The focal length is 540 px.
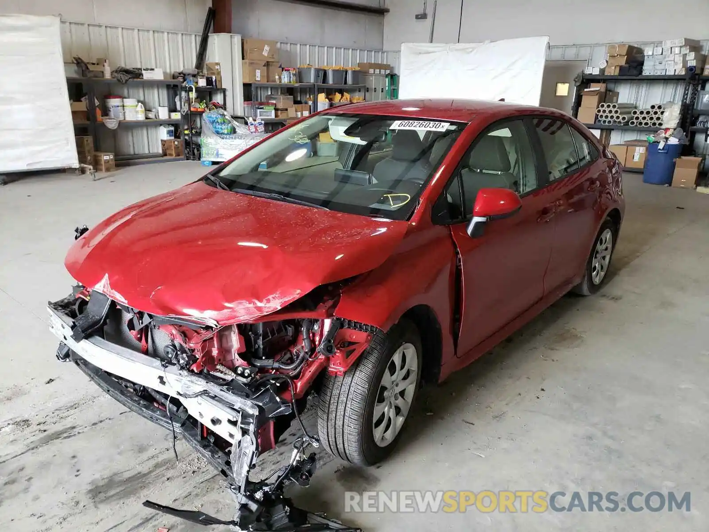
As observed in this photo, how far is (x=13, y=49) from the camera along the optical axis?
23.9 ft

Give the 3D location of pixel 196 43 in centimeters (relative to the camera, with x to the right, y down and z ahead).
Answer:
(-304, -427, 1035)

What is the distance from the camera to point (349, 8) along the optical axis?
1323 centimetres

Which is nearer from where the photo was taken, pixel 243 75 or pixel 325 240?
pixel 325 240

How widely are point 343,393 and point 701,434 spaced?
1.77 m

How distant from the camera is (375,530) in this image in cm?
191

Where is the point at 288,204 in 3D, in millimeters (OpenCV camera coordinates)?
(-287, -269, 2346)

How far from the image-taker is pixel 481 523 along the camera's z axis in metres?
1.95

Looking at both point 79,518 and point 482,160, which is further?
point 482,160

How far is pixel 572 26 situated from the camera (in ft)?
35.9

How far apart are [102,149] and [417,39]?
832cm

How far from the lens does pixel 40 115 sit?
7699 millimetres

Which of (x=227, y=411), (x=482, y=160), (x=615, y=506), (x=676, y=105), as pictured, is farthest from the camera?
(x=676, y=105)

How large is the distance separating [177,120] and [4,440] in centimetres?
841

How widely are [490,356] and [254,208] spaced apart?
163cm

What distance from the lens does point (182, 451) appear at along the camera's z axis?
225cm

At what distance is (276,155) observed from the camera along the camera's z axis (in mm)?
2867

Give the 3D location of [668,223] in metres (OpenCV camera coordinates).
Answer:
(3.66, -0.49, 6.29)

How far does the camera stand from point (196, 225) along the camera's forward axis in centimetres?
214

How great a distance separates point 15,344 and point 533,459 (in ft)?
9.25

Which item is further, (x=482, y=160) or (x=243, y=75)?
(x=243, y=75)

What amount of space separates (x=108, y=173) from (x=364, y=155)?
7209mm

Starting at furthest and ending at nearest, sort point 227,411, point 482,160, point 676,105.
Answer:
point 676,105 → point 482,160 → point 227,411
